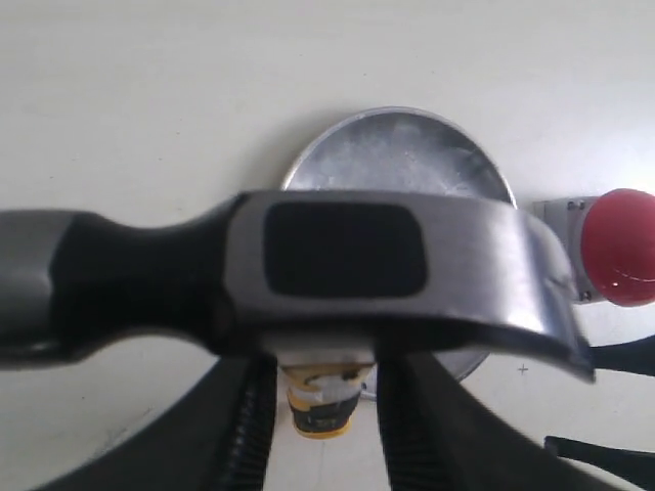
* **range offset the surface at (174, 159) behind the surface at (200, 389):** 237 millimetres
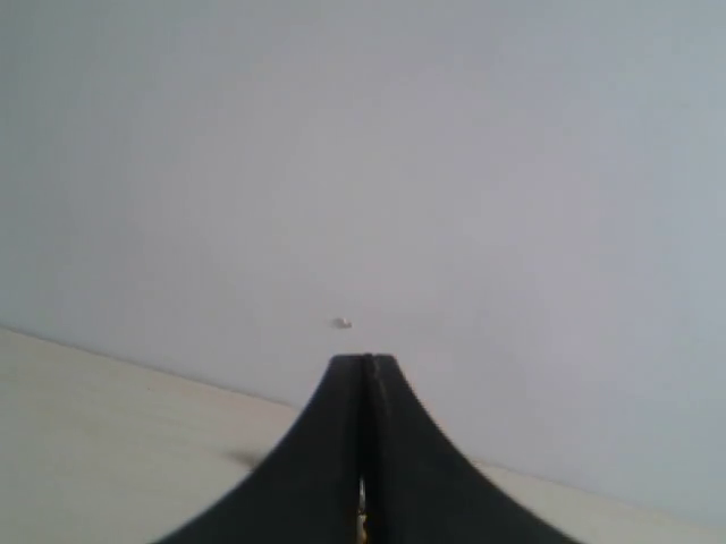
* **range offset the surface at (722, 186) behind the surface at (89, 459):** 240 millimetres
